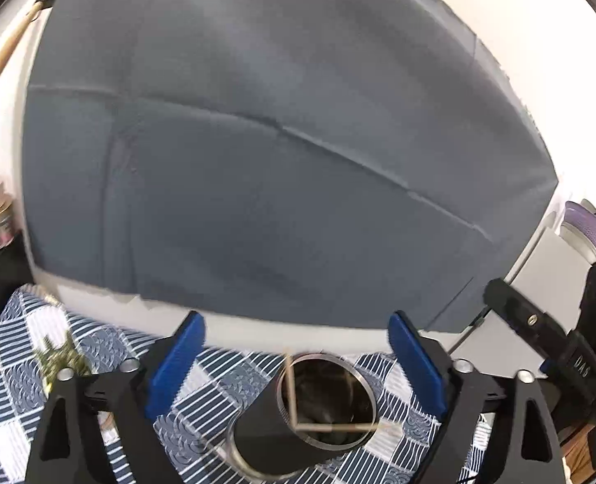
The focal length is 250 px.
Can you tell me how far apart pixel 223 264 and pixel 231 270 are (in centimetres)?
1.6

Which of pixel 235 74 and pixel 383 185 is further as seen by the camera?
pixel 383 185

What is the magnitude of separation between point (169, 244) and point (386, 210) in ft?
1.018

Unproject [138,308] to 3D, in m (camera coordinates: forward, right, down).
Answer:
(0.360, -0.271, 0.113)

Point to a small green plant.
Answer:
[59,358]

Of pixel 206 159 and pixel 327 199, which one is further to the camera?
pixel 327 199

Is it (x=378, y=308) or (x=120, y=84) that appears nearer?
(x=120, y=84)

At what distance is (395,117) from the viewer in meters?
0.281

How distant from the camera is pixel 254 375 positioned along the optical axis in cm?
34.0

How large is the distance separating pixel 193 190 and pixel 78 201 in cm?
17.6

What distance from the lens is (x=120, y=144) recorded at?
0.226 meters

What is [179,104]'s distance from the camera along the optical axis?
0.732 ft

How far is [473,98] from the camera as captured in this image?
278 mm

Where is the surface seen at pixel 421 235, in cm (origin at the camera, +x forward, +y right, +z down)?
(40.0, 21.3, -1.2)

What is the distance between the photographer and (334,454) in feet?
0.484

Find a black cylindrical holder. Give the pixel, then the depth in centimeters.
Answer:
[268, 429], 16.7 centimeters

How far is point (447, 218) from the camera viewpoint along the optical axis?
395 millimetres

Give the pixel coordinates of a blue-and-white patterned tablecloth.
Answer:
[7,389]

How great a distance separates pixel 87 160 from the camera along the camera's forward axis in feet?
0.728

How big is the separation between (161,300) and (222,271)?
0.123m
